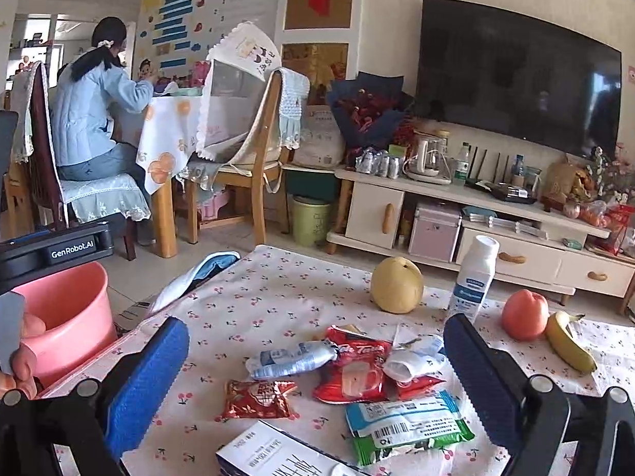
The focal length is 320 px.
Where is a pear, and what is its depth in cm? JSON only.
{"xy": [396, 284], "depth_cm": 42.4}
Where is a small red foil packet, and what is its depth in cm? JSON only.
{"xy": [255, 399], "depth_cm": 25.6}
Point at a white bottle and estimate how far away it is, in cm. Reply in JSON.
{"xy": [473, 281], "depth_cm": 38.8}
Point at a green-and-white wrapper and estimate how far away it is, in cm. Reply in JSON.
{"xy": [407, 425], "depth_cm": 24.2}
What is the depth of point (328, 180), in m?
1.60
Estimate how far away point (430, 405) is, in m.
0.27
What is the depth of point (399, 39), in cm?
144.6
